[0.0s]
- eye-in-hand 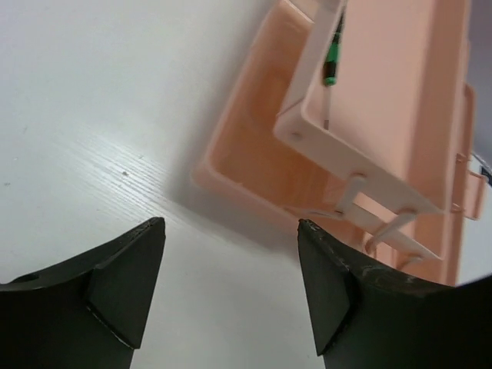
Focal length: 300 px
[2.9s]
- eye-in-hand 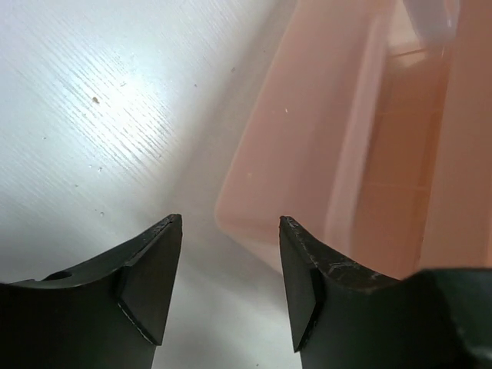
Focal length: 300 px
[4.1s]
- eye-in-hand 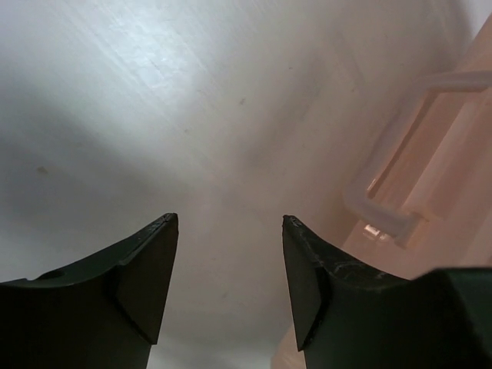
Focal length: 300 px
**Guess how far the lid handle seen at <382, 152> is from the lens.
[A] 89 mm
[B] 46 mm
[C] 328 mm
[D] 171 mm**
C

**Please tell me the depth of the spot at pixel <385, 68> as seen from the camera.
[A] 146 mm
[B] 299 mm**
B

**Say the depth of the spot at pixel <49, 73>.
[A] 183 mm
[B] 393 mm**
A

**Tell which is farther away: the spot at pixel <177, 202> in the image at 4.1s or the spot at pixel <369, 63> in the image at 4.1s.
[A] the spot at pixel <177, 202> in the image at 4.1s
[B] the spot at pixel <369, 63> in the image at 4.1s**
B

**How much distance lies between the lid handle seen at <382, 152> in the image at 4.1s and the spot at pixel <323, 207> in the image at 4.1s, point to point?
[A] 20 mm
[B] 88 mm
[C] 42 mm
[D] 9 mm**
B

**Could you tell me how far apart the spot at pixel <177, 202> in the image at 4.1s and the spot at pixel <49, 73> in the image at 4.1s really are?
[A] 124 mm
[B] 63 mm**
A

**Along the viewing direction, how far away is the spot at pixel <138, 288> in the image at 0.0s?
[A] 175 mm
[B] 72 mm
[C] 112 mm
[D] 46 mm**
C

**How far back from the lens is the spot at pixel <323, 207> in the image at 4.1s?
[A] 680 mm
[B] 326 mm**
B

